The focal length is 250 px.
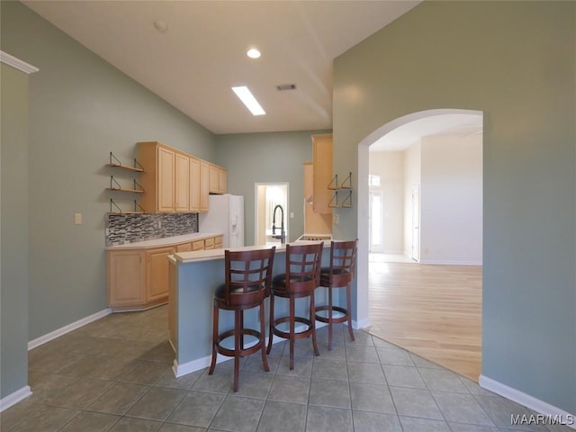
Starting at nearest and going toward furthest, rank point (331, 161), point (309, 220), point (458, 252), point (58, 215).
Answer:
point (58, 215), point (331, 161), point (309, 220), point (458, 252)

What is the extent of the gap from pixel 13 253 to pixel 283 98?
4057mm

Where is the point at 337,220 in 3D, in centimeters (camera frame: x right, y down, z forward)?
(64, 5, 330)

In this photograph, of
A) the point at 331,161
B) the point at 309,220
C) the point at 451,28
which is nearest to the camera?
the point at 451,28

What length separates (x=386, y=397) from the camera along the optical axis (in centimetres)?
187

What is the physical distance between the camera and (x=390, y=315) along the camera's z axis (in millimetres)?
3365

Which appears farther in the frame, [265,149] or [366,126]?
[265,149]

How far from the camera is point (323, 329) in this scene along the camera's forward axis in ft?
9.89

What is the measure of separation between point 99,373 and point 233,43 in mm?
3663

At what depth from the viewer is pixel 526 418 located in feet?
5.45

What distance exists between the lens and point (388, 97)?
106 inches

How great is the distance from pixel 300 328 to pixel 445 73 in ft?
9.50

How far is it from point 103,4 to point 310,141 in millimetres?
4455

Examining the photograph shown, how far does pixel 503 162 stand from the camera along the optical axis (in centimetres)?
187

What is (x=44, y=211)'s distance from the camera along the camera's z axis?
2666 mm

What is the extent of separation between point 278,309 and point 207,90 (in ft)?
12.1

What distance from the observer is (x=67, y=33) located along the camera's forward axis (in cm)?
288

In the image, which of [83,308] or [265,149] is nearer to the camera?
[83,308]

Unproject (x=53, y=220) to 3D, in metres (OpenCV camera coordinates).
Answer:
(-2.57, 0.05, 2.76)

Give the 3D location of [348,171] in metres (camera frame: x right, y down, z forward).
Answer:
(0.75, -0.55, 3.10)

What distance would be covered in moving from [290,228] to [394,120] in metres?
4.13

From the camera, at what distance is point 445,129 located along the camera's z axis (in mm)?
5805

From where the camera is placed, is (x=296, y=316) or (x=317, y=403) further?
(x=296, y=316)
